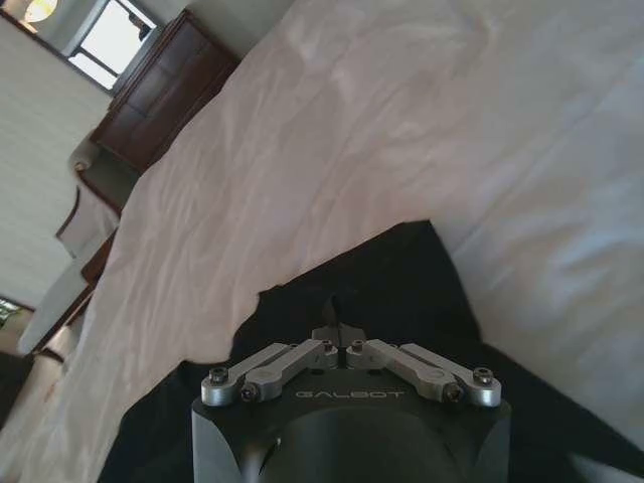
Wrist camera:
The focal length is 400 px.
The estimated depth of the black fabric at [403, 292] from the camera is 32 centimetres.
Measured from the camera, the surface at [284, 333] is 39 centimetres away.
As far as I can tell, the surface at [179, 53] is 260 centimetres from the camera.
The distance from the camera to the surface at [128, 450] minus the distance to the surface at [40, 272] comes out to -317 centimetres.
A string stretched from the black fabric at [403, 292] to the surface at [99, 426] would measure 56 centimetres.
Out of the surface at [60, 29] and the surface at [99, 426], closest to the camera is the surface at [99, 426].
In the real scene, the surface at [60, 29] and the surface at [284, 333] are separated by 335 centimetres, point to point.
